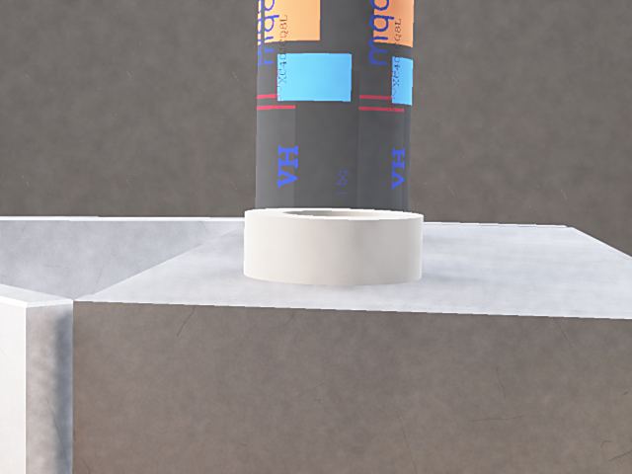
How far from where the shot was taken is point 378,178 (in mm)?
475

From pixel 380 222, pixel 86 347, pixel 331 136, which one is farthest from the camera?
pixel 331 136

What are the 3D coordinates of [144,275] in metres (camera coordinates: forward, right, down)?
(0.343, -0.052, 0.011)

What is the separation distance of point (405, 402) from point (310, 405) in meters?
0.023

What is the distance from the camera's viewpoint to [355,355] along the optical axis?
27.6 centimetres

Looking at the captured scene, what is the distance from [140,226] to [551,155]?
9.655 ft

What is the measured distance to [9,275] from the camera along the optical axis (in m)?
0.580

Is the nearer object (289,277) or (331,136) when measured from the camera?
(289,277)

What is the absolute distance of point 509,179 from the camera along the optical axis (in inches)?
135.26

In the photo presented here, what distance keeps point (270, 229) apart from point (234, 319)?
6.0 centimetres

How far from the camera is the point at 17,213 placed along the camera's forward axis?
361.5 cm

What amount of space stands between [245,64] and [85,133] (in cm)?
55.2

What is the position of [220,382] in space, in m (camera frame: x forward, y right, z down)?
(0.279, -0.023, 0.036)

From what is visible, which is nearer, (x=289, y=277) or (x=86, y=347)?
(x=86, y=347)

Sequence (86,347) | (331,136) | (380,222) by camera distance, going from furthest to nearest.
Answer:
(331,136)
(380,222)
(86,347)

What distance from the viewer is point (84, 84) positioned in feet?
11.676

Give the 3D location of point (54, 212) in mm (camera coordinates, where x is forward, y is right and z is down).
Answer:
(3601, -827, -77)

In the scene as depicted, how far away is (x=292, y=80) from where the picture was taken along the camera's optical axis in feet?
1.545

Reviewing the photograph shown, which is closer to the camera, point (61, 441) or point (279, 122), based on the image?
point (61, 441)

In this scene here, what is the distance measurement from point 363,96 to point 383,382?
0.702ft

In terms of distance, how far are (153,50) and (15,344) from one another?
10.915 feet

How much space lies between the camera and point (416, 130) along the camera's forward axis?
3.455 meters

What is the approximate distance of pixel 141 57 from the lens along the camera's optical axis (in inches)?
139.06
